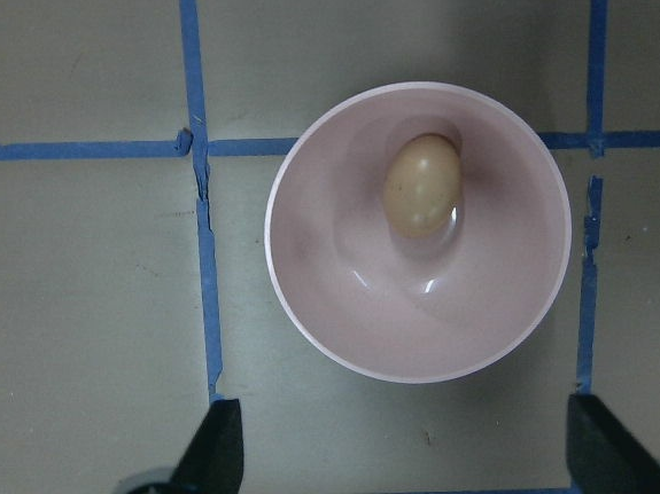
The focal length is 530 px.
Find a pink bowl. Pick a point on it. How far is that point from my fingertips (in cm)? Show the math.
Where the fingertips would meet: pixel (400, 411), depth ≈ 16.0 cm
Pink bowl: pixel (400, 310), depth ≈ 31.6 cm
Ahead = object depth − fingertip depth = 31.6 − 16.0 = 15.6 cm
Right of the fingertips ≈ 1.1 cm
Down from the fingertips ≈ -0.4 cm
Total distance = √(ahead² + right² + down²) = √(15.6² + 1.1² + (-0.4)²) = 15.6 cm
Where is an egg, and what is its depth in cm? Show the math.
Location: (420, 196)
Edges: (421, 135), (421, 236)
Size in pixels = 236 − 135 = 101 px
Actual size ≈ 5.5 cm
Distance = focal length × actual size ÷ size in pixels = 530 × 5.5 ÷ 101 = 28.9 cm
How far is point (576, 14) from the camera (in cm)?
30.5
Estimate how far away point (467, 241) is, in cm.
31.4
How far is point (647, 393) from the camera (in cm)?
34.2
